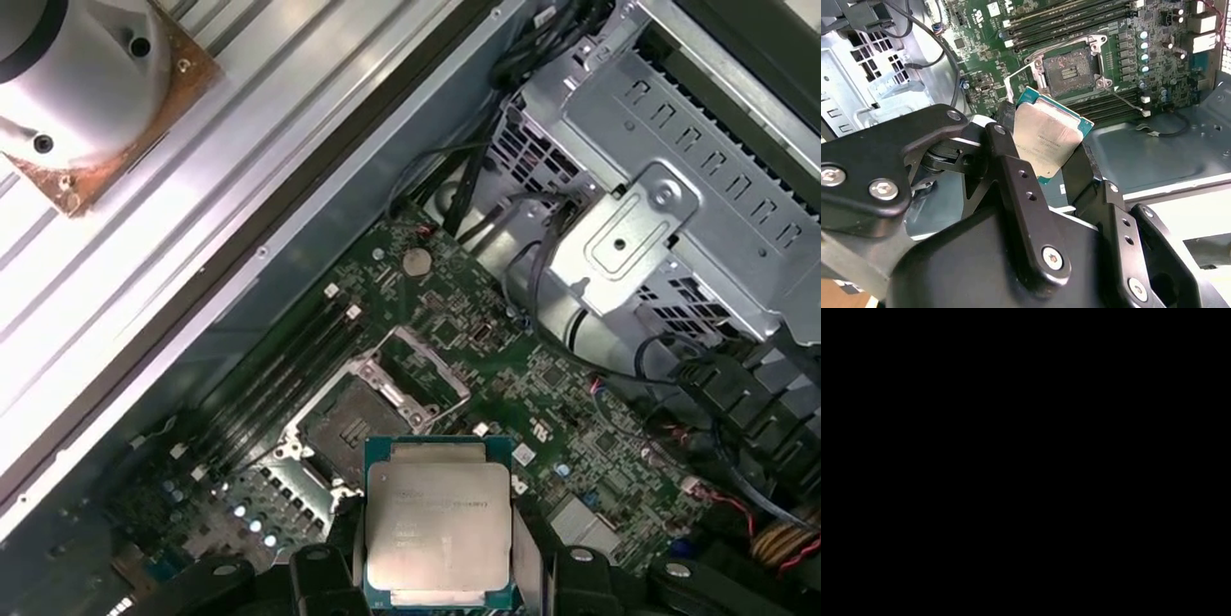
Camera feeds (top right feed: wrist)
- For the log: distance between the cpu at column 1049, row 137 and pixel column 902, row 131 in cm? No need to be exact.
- about 8 cm
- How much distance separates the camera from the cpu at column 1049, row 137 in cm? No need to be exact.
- about 15 cm
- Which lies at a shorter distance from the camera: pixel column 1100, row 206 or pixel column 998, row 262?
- pixel column 998, row 262
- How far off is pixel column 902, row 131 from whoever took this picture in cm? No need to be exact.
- about 8 cm
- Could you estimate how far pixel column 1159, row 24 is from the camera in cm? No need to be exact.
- about 29 cm
